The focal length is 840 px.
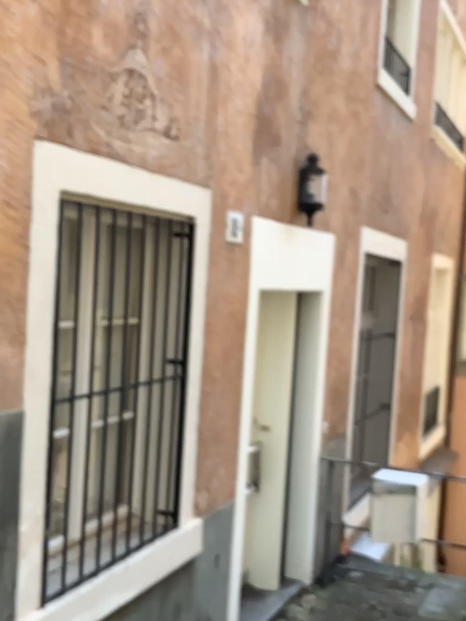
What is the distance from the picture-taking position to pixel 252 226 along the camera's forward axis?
4.56m

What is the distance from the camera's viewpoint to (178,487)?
3943 mm

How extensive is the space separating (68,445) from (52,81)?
4.88ft

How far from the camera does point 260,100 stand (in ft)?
14.7

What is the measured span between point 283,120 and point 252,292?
3.29 ft

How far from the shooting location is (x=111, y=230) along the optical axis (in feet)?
12.2

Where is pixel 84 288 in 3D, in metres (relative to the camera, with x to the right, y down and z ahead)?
(-0.63, -0.09, 3.60)

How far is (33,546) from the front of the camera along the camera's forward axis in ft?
9.37

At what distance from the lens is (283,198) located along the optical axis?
4859 mm

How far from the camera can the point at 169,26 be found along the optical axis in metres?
3.52

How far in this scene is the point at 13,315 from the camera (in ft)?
8.94

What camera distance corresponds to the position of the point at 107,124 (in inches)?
123

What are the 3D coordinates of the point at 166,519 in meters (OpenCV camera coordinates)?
(-0.31, 0.97, 3.94)

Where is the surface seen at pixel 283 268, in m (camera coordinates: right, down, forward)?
(0.30, -0.25, 4.99)
